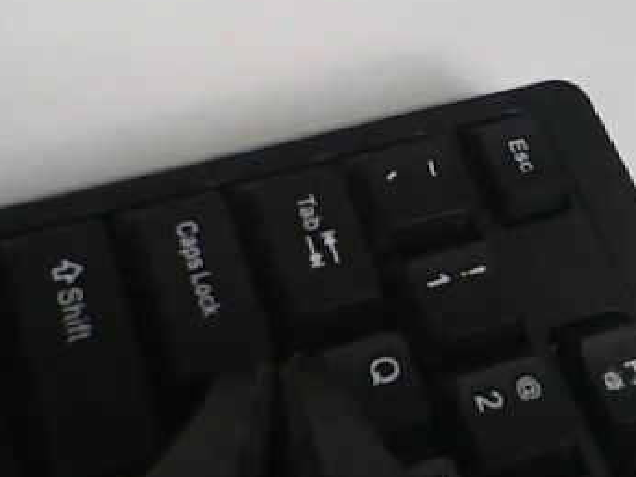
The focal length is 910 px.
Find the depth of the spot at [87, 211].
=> 13.9 cm
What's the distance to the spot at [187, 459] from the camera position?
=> 8.8 cm
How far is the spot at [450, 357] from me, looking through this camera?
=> 13.7 cm
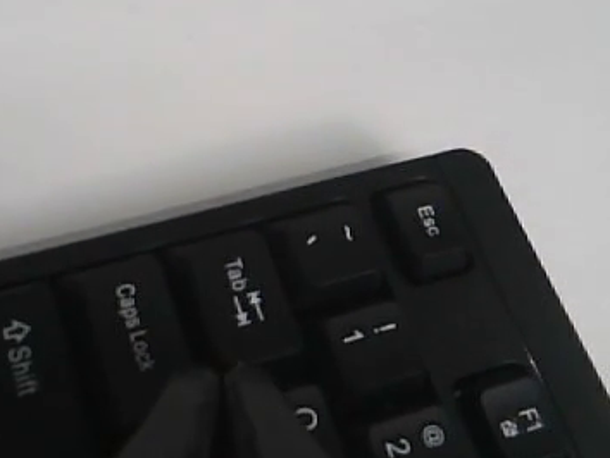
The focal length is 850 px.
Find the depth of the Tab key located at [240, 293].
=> 14.4 cm
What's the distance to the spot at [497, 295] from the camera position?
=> 15.8 cm
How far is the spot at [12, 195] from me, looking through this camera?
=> 16.4 cm
